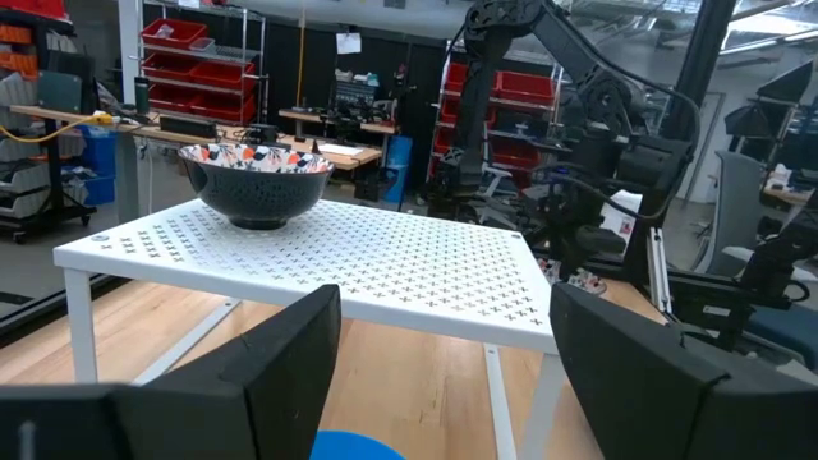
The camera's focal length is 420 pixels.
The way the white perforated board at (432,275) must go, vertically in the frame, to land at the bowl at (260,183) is up.
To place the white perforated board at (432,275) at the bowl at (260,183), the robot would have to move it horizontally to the left in the image.
